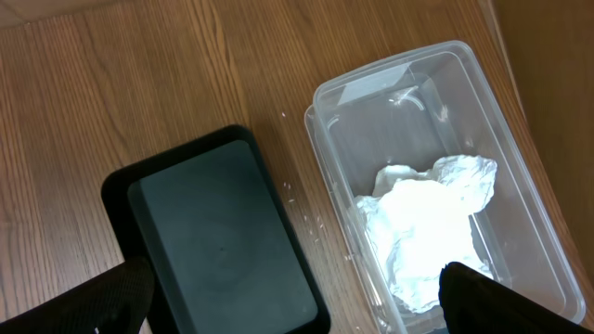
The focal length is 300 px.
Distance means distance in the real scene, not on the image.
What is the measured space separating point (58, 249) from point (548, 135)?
665mm

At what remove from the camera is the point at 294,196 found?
15.70 inches

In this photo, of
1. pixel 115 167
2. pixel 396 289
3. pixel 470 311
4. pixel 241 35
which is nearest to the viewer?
pixel 470 311

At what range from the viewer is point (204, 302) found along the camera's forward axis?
37.2 cm

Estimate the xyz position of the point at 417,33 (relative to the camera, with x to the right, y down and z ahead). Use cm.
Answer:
(17.5, -19.9, 44.4)

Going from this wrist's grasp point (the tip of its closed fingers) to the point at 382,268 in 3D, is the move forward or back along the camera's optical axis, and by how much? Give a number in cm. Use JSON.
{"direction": "forward", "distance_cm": 26.0}

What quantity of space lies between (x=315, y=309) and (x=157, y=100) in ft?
1.12

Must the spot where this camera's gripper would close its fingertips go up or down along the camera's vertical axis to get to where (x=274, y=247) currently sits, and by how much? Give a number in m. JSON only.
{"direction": "down", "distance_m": 0.068}

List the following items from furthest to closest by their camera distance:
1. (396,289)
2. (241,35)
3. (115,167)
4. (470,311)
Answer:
(241,35)
(115,167)
(396,289)
(470,311)

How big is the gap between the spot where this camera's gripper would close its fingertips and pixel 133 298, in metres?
0.05

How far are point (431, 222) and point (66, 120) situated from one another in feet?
1.55

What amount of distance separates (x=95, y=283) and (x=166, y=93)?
1.240 feet

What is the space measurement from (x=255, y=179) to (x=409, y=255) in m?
0.21

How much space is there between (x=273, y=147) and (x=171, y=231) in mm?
169

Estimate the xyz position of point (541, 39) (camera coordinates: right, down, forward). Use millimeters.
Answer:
(326, -173, 401)

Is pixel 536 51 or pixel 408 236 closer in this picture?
pixel 408 236

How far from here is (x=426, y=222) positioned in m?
0.34

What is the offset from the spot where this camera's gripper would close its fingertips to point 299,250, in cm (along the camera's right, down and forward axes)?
(0.2, 7.2, 29.4)

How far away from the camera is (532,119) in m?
0.43

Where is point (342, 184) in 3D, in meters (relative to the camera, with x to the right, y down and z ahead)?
(0.047, 0.017, 0.322)

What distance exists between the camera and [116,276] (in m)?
0.08

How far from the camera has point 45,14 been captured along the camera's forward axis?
1.318 feet

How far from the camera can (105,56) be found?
1.325 ft

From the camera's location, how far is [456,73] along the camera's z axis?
352 mm

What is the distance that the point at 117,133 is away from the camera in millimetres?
392

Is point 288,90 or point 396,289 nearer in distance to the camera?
point 396,289

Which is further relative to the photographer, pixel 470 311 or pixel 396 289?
pixel 396 289
